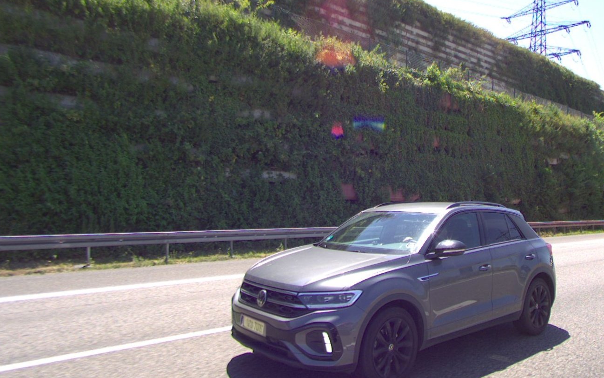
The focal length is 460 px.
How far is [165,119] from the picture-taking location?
53.4 ft

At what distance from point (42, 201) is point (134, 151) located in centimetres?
306

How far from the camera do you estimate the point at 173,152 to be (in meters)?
16.3

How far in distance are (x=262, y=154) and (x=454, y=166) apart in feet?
42.5

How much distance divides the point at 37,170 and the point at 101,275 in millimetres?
5370

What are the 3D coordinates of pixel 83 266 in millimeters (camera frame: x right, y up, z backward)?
(-5221, -1795, -11451)

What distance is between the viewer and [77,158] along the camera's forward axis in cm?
1452

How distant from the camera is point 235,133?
18.1 meters

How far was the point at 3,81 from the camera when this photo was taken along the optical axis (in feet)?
45.6

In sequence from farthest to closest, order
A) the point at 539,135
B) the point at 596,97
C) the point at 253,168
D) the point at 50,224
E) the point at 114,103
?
the point at 596,97 > the point at 539,135 > the point at 253,168 > the point at 114,103 > the point at 50,224

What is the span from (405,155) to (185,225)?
12513 mm

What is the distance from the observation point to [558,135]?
3490cm

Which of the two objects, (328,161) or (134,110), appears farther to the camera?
(328,161)

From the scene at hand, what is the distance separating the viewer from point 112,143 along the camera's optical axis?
49.1 ft

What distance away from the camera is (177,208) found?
1587 cm

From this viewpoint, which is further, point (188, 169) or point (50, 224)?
point (188, 169)

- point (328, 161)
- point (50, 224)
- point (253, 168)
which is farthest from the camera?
point (328, 161)

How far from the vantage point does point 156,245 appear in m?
14.6

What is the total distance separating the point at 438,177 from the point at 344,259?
71.3 feet

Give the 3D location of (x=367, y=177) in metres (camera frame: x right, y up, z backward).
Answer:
(3.07, 0.52, -21.31)

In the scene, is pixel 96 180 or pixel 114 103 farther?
pixel 114 103

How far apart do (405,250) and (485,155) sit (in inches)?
1030

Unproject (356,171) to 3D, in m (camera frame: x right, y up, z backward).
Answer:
(2.58, 0.77, -21.50)
